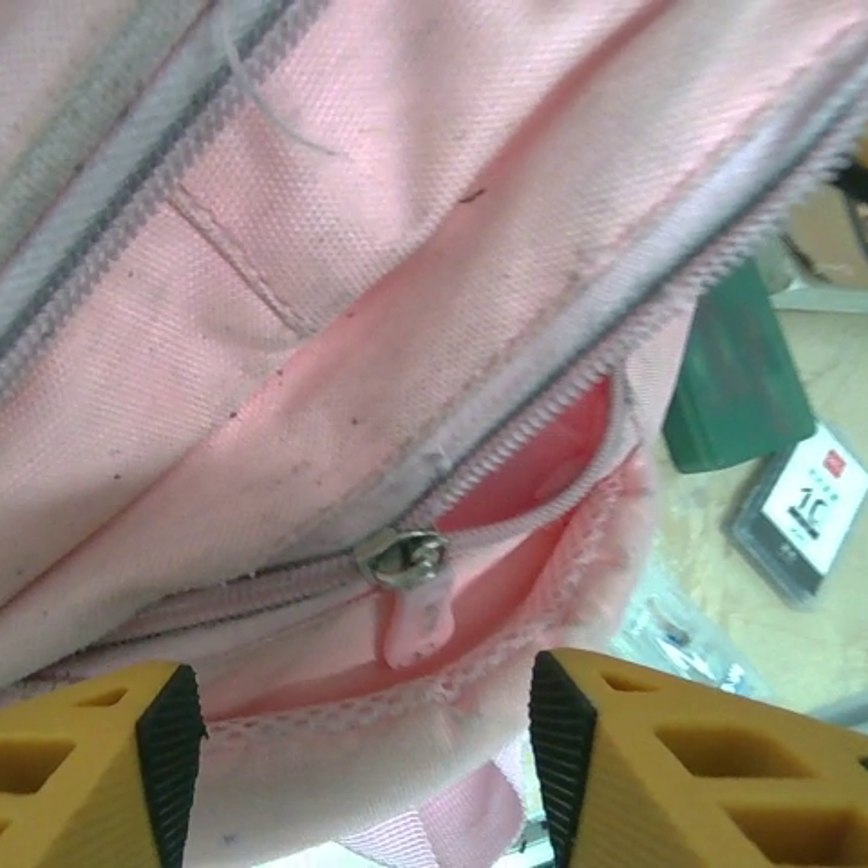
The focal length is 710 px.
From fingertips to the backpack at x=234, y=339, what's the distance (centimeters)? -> Approximately 4.9 cm.
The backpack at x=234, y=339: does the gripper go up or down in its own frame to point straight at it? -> Up.
